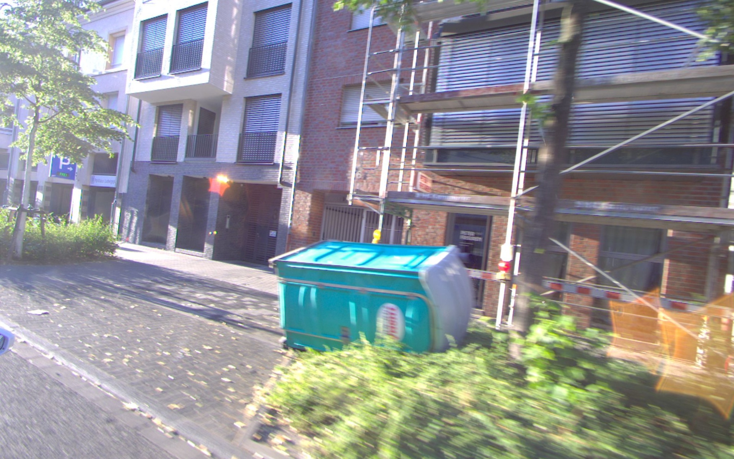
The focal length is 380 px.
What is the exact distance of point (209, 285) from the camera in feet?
28.2

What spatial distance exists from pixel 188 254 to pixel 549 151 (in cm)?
1372

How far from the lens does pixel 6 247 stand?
8.98 m

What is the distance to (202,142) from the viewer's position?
14.9 m

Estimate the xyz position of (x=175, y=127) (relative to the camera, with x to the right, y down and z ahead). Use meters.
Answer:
(-7.76, -4.33, 15.12)

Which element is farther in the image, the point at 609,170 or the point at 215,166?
the point at 215,166

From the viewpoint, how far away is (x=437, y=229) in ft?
30.9

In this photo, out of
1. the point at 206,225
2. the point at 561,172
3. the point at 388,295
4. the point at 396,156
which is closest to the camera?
the point at 561,172

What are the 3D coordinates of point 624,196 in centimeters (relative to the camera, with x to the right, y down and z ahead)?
(511, -83, 753)

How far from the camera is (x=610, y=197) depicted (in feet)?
25.1

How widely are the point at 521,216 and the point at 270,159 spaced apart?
27.4 feet

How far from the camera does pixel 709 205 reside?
6.86 meters

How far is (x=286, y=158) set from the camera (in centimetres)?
1198

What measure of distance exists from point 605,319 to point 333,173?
7551mm

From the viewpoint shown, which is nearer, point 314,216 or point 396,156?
point 396,156

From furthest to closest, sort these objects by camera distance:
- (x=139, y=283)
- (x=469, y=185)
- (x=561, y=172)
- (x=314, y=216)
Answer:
(x=314, y=216)
(x=469, y=185)
(x=139, y=283)
(x=561, y=172)

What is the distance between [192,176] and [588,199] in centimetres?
1309

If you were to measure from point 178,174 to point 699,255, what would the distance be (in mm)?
15751

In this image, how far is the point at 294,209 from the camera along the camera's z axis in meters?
11.7

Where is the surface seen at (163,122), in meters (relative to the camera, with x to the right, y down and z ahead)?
(-8.38, -4.63, 15.43)

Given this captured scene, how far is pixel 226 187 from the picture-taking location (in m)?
13.7

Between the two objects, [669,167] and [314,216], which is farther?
[314,216]

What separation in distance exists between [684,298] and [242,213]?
13.1 m
